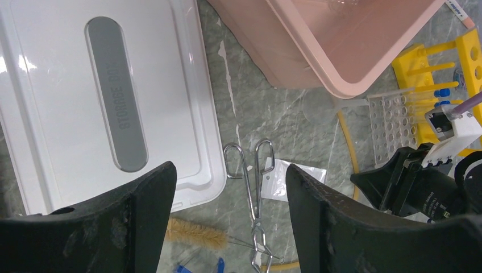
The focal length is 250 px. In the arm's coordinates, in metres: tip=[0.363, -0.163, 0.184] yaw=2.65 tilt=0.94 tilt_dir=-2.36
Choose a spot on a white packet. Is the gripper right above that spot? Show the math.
White packet: at (273, 187)
Where the gripper would land: (186, 150)
Offset right in the picture ≈ 0.129 m
Offset up in the picture ≈ -0.057 m
Picture right, in the arm's axes = (cos(yaw), sin(yaw)) = (cos(2.65), sin(2.65)) = (-0.882, 0.472)
Picture up, in the arm's axes = (-sin(yaw), cos(yaw)) = (-0.472, -0.882)
Move = offset right × picture right + offset up × picture up = 0.129 × (-0.882, 0.472) + (-0.057) × (-0.472, -0.882) = (-0.087, 0.111) m
New position = tip + move = (0.363, -0.163) + (-0.087, 0.111) = (0.276, -0.052) m
Length of the move = √((-0.087)² + 0.111²) = 0.141 m
Lined up (within 0.02 m)? 0.141 ≥ 0.02, so no
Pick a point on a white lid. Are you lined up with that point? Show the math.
White lid: at (71, 148)
Where the gripper would land: (186, 150)
Offset right in the picture ≈ -0.121 m
Offset up in the picture ≈ 0.004 m
Picture right, in the arm's axes = (cos(yaw), sin(yaw)) = (cos(2.65), sin(2.65)) = (-0.882, 0.472)
Picture up, in the arm's axes = (-sin(yaw), cos(yaw)) = (-0.472, -0.882)
Move = offset right × picture right + offset up × picture up = -0.121 × (-0.882, 0.472) + 0.004 × (-0.472, -0.882) = (0.105, -0.061) m
New position = tip + move = (0.363, -0.163) + (0.105, -0.061) = (0.468, -0.224) m
Length of the move = √(0.105² + (-0.061)²) = 0.121 m
Lined up (within 0.02 m)? 0.121 ≥ 0.02, so no
